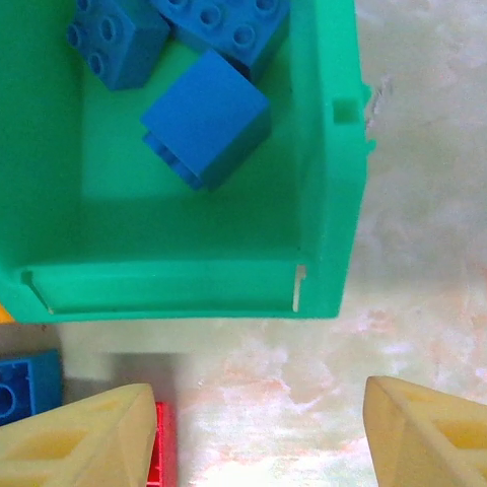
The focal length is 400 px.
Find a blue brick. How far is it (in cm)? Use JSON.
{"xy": [211, 119], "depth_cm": 14.4}
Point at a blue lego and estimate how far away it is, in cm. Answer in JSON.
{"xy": [119, 36], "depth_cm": 14.9}
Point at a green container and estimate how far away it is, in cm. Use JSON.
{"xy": [49, 195], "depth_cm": 15.3}
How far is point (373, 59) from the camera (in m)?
0.17
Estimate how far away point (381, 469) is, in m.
0.08
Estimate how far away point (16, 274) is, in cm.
13.1
